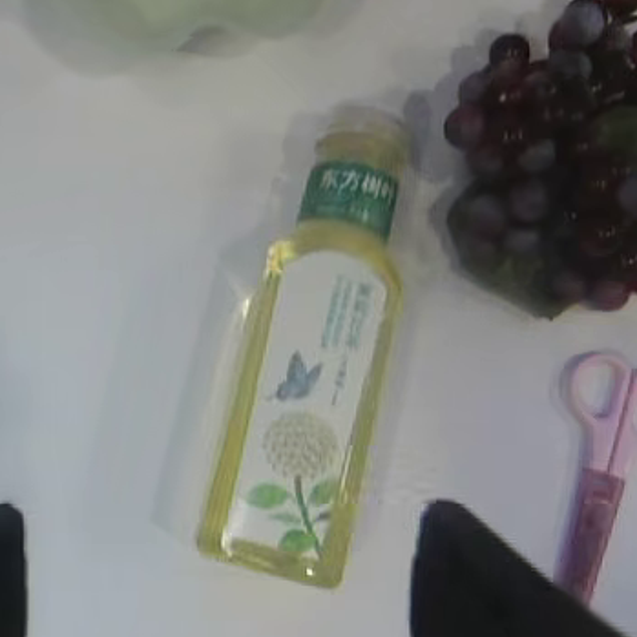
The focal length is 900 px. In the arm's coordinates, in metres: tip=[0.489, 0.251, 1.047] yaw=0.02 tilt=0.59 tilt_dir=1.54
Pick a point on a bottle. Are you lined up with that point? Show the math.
Bottle: pixel (325, 303)
Where the gripper would land: (187, 538)
Offset right in the image ~ 0.053 m
Offset up in the image ~ 0.093 m
Image right, in the arm's axes = (cos(yaw), sin(yaw)) = (cos(0.02), sin(0.02)) = (1.000, 0.020)
Image up, in the arm's axes = (-sin(yaw), cos(yaw)) = (-0.020, 1.000)
Move = offset right * image right + offset up * image up = 0.053 * (1.000, 0.020) + 0.093 * (-0.020, 1.000) = (0.051, 0.094) m
New position = tip + move = (0.489, 0.251) + (0.051, 0.094) = (0.540, 0.345) m
Distance to move = sqrt(0.051**2 + 0.094**2) = 0.107 m
Lined up (within 0.02 m)? 0.107 >= 0.02, so no
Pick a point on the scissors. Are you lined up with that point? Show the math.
Scissors: pixel (614, 435)
Where the gripper would land: (187, 538)
Offset right in the image ~ 0.194 m
Offset up in the image ~ 0.049 m
Image right, in the arm's axes = (cos(yaw), sin(yaw)) = (cos(0.02), sin(0.02)) = (1.000, 0.020)
Image up, in the arm's axes = (-sin(yaw), cos(yaw)) = (-0.020, 1.000)
Move = offset right * image right + offset up * image up = 0.194 * (1.000, 0.020) + 0.049 * (-0.020, 1.000) = (0.193, 0.053) m
New position = tip + move = (0.489, 0.251) + (0.193, 0.053) = (0.682, 0.304) m
Distance to move = sqrt(0.193**2 + 0.053**2) = 0.200 m
Lined up (within 0.02 m)? 0.200 >= 0.02, so no
